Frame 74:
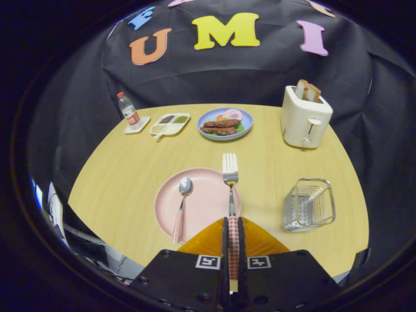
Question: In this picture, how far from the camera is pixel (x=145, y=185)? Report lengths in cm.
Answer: Pixel (x=145, y=185) is at a depth of 36.9 centimetres.

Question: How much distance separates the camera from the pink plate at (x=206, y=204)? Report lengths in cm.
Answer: The scene depth at the pink plate at (x=206, y=204) is 30.0 centimetres.

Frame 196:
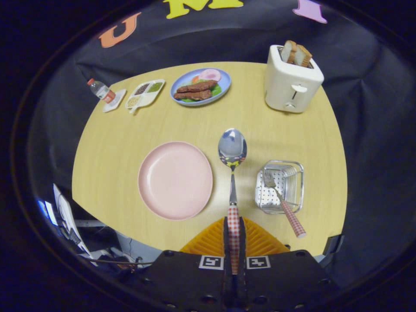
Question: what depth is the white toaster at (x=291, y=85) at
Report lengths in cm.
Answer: Seen from the camera, the white toaster at (x=291, y=85) lies at a depth of 22.6 centimetres.

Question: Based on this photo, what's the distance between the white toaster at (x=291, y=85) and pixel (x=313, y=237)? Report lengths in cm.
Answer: The segment joining the white toaster at (x=291, y=85) and pixel (x=313, y=237) has a length of 44.1 centimetres.

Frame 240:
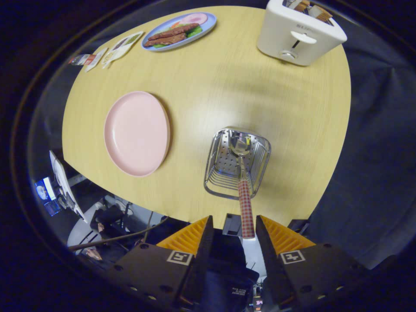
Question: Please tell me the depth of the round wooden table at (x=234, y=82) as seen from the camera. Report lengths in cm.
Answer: From the viewpoint of this photo, the round wooden table at (x=234, y=82) is 23.5 centimetres away.

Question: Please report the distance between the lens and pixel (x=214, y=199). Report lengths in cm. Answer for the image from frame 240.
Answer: The camera is separated from pixel (x=214, y=199) by 31.7 centimetres.

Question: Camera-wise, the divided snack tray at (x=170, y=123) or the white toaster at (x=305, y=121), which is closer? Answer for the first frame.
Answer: Between the divided snack tray at (x=170, y=123) and the white toaster at (x=305, y=121), the one that comes first in depth is the white toaster.

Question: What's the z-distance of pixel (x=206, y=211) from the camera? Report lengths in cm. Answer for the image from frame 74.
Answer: Pixel (x=206, y=211) appears at a camera distance of 28.7 centimetres.

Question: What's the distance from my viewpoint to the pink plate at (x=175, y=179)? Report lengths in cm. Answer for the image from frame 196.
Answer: Measured from the camera, the pink plate at (x=175, y=179) is 33.9 centimetres away.

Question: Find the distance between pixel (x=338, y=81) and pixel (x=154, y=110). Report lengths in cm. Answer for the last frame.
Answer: The straight-line distance between pixel (x=338, y=81) and pixel (x=154, y=110) is 43.8 centimetres.

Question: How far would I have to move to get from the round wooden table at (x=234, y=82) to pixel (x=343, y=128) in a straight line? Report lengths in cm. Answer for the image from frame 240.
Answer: The real-world distance between the round wooden table at (x=234, y=82) and pixel (x=343, y=128) is approximately 28.0 centimetres.

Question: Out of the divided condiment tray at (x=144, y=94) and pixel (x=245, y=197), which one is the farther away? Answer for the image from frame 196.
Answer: Measured from the camera, the farther of the divided condiment tray at (x=144, y=94) and pixel (x=245, y=197) is the divided condiment tray at (x=144, y=94).

